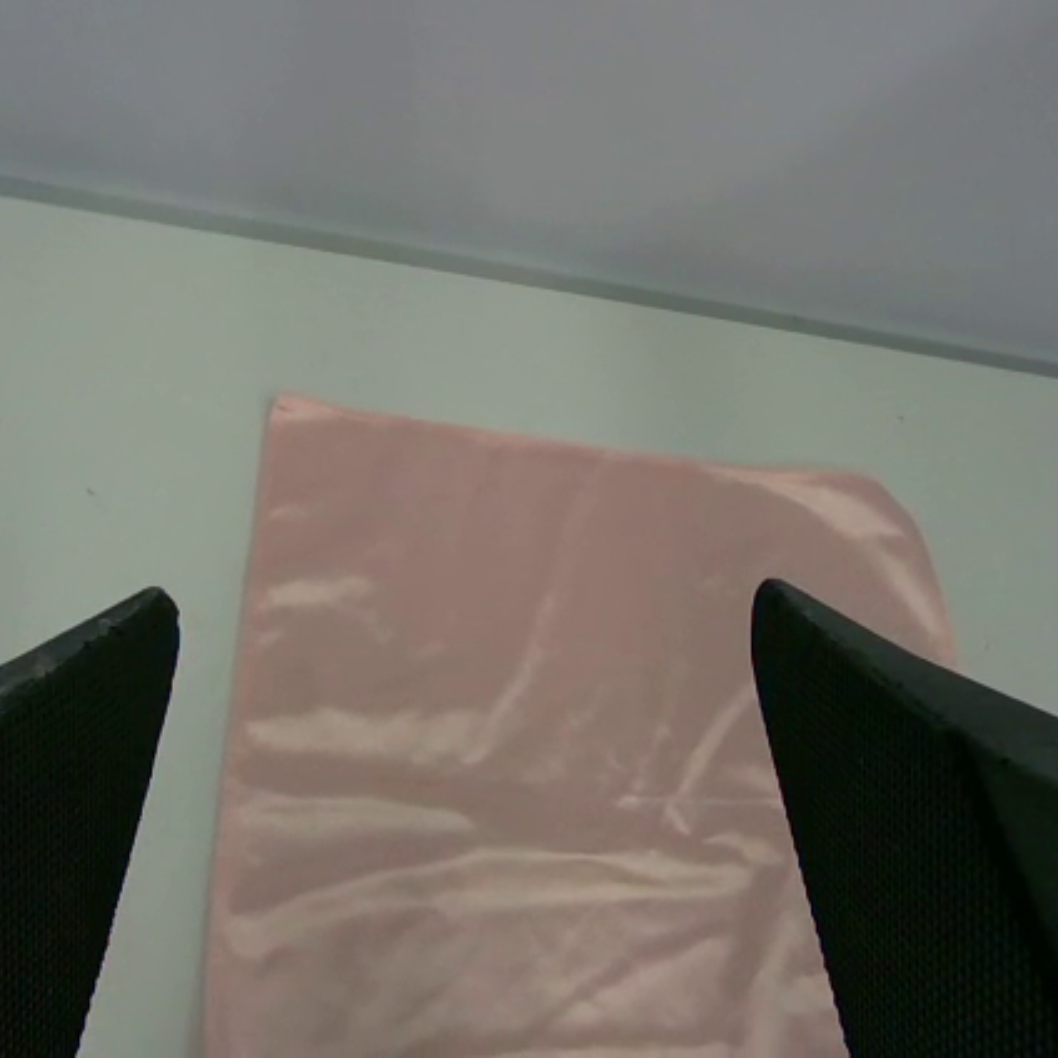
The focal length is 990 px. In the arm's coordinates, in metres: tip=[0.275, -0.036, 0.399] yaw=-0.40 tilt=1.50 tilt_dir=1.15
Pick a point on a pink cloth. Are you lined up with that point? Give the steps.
Pink cloth: at (505, 834)
Going straight down, the gripper lands at: (233, 966)
Offset right in the picture: about 0.137 m
Offset up in the picture: about 0.070 m
Picture right, in the arm's axes = (cos(yaw), sin(yaw)) = (cos(-0.40), sin(-0.40)) = (0.921, -0.389)
Picture up, in the arm's axes = (-sin(yaw), cos(yaw)) = (0.389, 0.921)
Move = offset right * picture right + offset up * picture up = 0.137 * (0.921, -0.389) + 0.070 * (0.389, 0.921) = (0.153, 0.011) m
Target = tip + move = (0.275, -0.036) + (0.153, 0.011) = (0.428, -0.025) m
Distance to move = sqrt(0.153^2 + 0.011^2) = 0.153 m
Lined up (within 0.02 m)? 0.153 >= 0.02, so no
